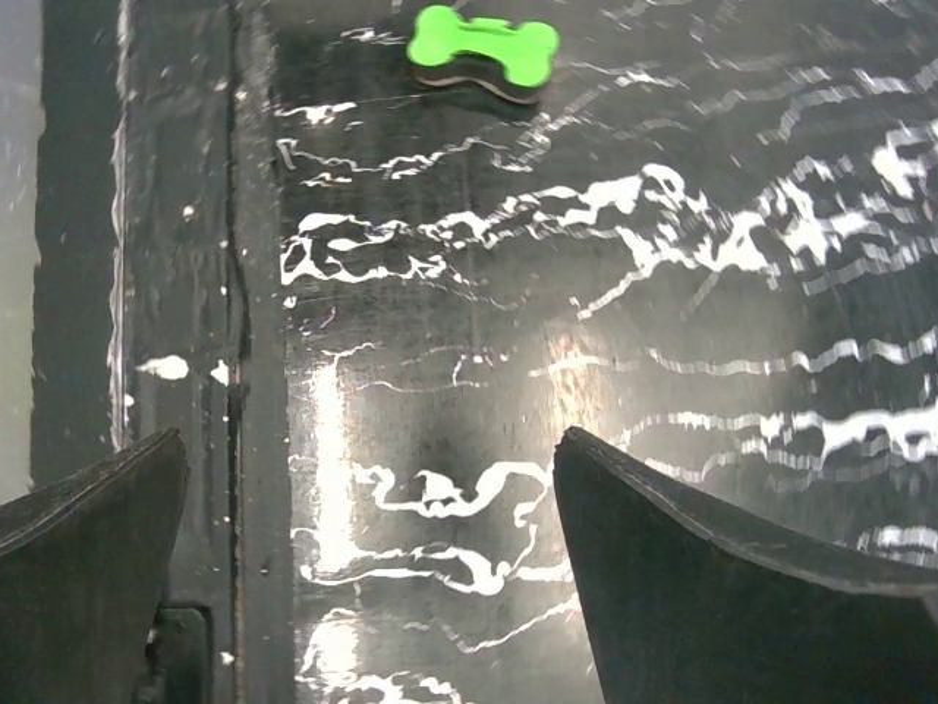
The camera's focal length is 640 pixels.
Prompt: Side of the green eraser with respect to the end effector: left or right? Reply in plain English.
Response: The side of the gripper that the green eraser is on is the right.

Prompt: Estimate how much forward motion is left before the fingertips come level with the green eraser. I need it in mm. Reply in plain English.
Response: The green eraser lies ahead of the gripper tips, along the gripper axis, by 257 millimetres.

